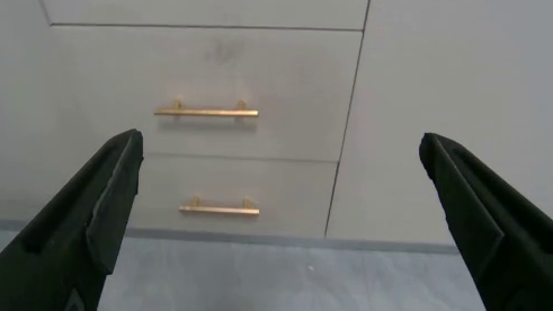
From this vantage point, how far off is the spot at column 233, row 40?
~18.9 in
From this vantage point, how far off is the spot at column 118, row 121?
~22.9 in
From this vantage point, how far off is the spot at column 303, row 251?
~34.4 in
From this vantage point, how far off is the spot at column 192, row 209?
~28.2 in
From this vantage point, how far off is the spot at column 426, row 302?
~31.6 in
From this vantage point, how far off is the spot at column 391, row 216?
~29.6 in
